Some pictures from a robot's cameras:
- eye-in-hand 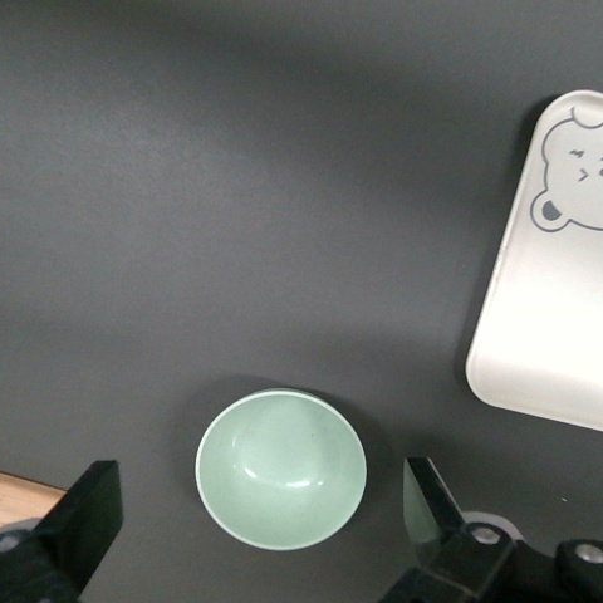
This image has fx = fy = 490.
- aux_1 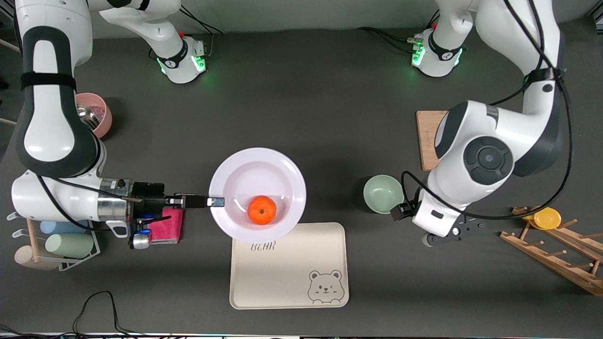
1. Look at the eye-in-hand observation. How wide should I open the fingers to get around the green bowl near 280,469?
roughly 13.4 cm
